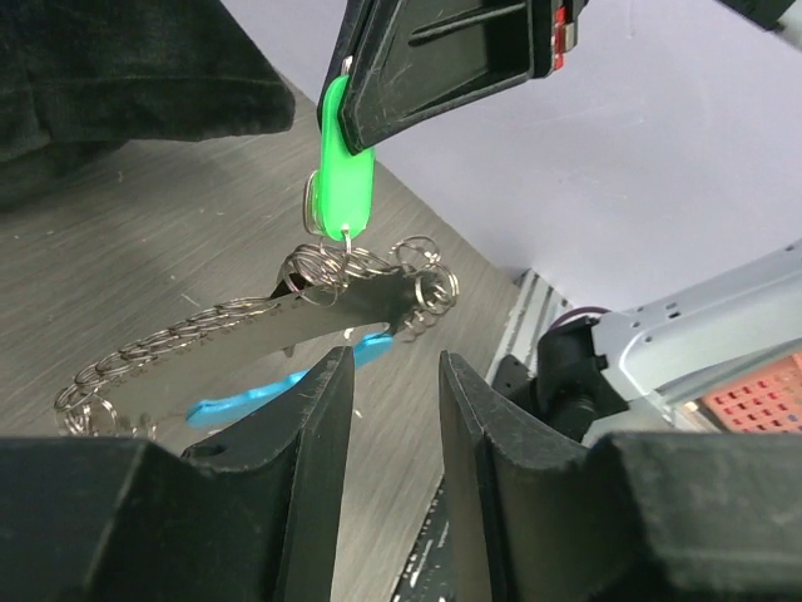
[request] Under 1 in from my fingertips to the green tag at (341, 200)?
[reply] no
